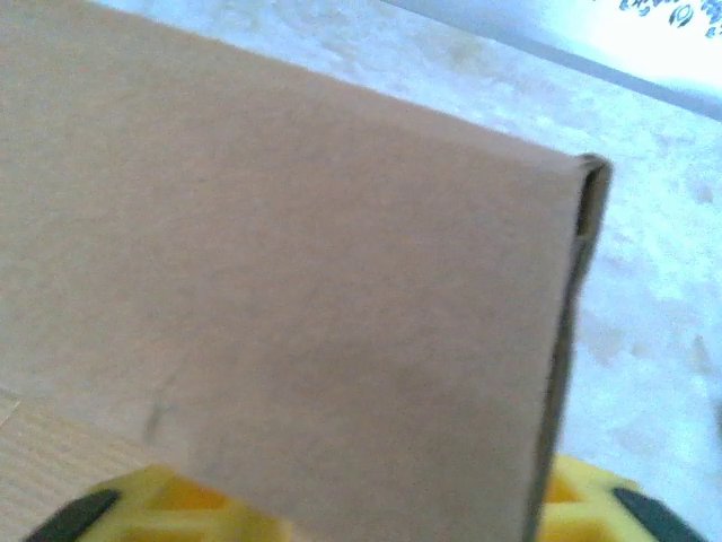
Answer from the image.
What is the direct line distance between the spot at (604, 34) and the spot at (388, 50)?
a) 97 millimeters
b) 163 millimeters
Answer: b)
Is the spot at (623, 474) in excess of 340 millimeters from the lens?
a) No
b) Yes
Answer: a)
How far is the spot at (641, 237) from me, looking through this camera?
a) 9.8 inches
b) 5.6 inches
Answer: a)
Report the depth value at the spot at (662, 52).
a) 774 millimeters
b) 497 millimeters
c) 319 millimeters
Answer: c)
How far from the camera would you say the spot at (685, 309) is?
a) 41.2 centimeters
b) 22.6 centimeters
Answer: b)
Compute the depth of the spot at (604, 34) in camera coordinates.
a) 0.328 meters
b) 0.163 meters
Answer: a)
